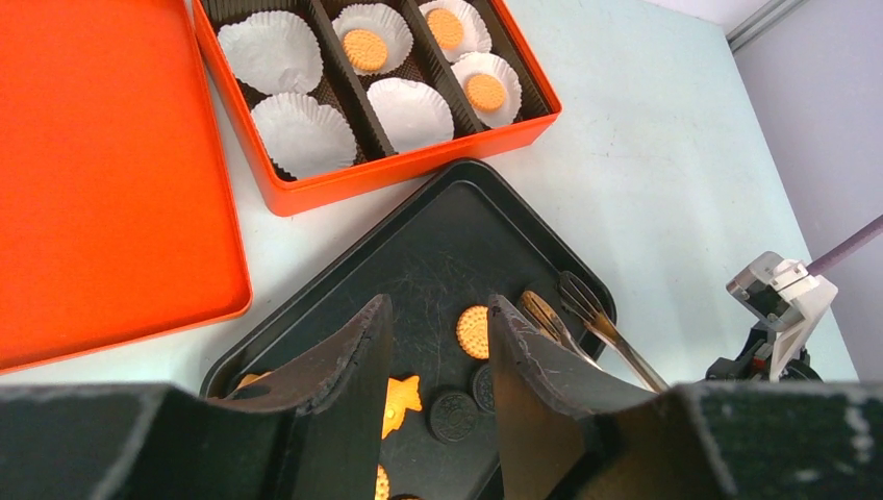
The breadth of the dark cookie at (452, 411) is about 43 mm.
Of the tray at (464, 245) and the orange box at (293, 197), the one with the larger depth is the tray.
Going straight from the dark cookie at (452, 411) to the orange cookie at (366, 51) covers 363 mm.
